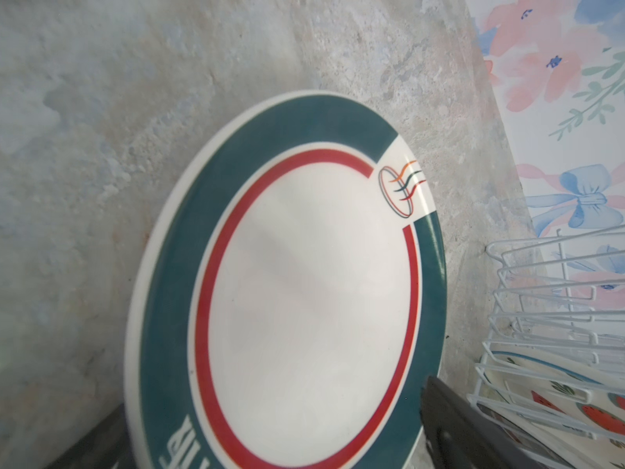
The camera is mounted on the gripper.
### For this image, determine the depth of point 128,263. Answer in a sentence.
I'd estimate 87 mm.

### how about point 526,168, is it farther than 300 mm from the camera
Yes

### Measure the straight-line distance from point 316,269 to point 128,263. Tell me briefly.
Straight line: 81 mm.

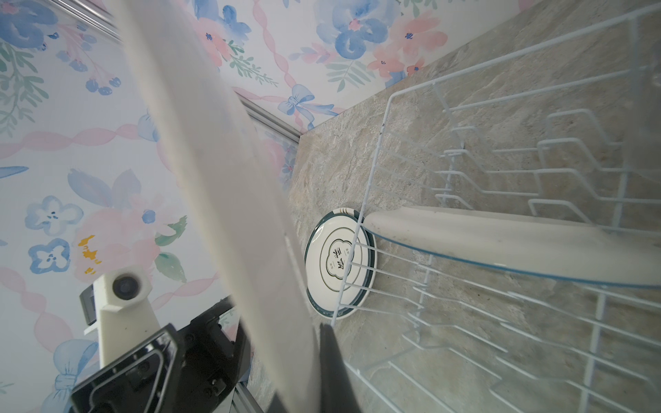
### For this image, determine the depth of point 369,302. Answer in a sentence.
I'd estimate 393 mm.

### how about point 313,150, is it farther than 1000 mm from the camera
No

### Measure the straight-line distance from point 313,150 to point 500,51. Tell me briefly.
Straight line: 446 mm.

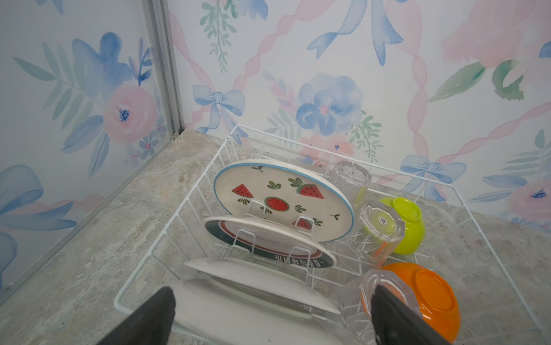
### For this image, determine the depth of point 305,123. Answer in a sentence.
I'd estimate 523 mm.

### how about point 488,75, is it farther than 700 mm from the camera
No

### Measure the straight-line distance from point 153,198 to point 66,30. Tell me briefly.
Straight line: 267 mm.

